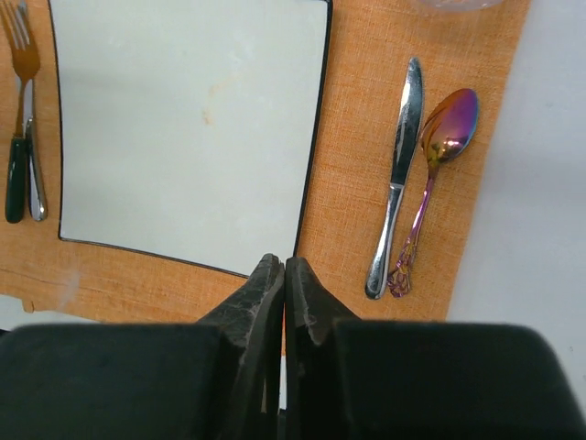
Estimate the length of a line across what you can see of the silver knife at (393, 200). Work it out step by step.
True size ≈ 18.3 cm
Edge pixels: (375, 298), (419, 65)
Size in pixels = √((419 - 375)² + (298 - 65)²) = 237 px
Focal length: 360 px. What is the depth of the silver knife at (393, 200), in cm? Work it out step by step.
Distance = focal length × true size / size in pixels = 360 × 18.3 / 237 = 27.8 cm
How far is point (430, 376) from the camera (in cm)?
3.0
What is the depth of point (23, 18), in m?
0.294
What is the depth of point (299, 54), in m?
0.265
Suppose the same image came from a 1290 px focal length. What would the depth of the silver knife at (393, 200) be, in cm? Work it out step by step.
Distance = focal length × true size / size in pixels = 1290 × 18.3 / 237 = 99.6 cm
